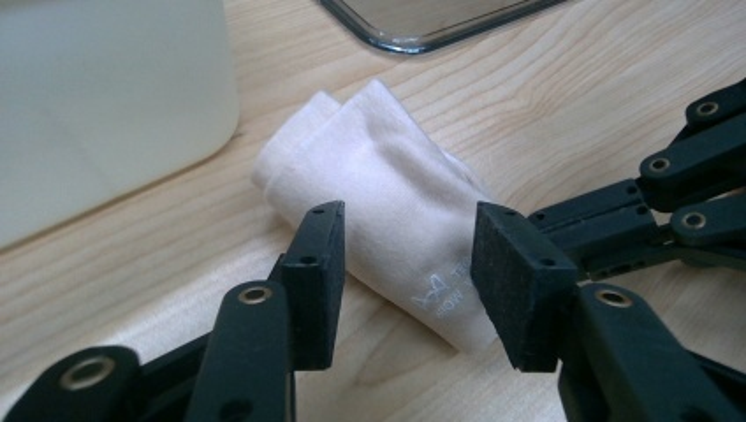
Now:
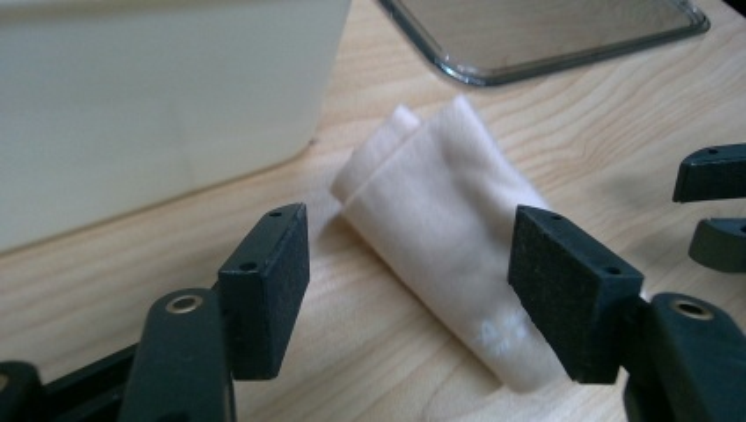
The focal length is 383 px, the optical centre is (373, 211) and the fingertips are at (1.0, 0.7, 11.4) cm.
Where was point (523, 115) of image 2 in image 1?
[463, 74]
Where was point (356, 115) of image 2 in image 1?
[285, 102]
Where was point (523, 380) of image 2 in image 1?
[462, 341]
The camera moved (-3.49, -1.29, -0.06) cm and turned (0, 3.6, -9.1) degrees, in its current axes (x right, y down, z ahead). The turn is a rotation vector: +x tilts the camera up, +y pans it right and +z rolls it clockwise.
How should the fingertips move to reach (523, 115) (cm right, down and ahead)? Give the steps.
Match in image 1: (463, 74)
Lens distortion: small
Without the rotation = (463, 74) rotated by (0, -3.6, 9.1) degrees = (458, 90)
Shift in x = 458 - 523 = -65 px
Pixels from centre = 458 - 373 = 85 px
Depth = (focal length × move right - pixels from centre × move ahead) / shift = (383 × (-3.49) - 85 × (-0.06)) / (-65) = (-1336.67 - (-5.1)) / (-65) = -1331.57 / (-65) = 20.5 cm
Right of the camera = (x - centre x) × depth / focal length = (523 - 373) × 20.5 / 383 = 8.0 cm
Down from the camera = (y - centre y) × depth / focal length = (115 - 211) × 20.5 / 383 = -5.1 cm
From the fingertips = (right, down, depth) - fingertips = (8.0, -5.1, 20.5) - (1.0, 0.7, 11.4) = (7.0, -5.8, 9.1) cm
Would closing now pinch that exact spot? no
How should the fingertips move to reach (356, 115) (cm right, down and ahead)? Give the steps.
Match in image 1: (285, 102)
Lens distortion: small
Without the rotation = (285, 102) rotated by (0, -3.6, 9.1) degrees = (278, 86)
Shift in x = 278 - 356 = -78 px
Pixels from centre = 278 - 373 = -95 px
Depth = (focal length × move right - pixels from centre × move ahead) / shift = (383 × (-3.49) - (-95) × (-0.06)) / (-78) = (-1336.67 - 5.7) / (-78) = -1342.37 / (-78) = 17.2 cm
Right of the camera = (x - centre x) × depth / focal length = (356 - 373) × 17.2 / 383 = -0.8 cm
Down from the camera = (y - centre y) × depth / focal length = (115 - 211) × 17.2 / 383 = -4.3 cm
From the fingertips = (right, down, depth) - fingertips = (-0.8, -4.3, 17.2) - (1.0, 0.7, 11.4) = (-1.8, -5.0, 5.8) cm
Would closing now pinch that exact spot? no
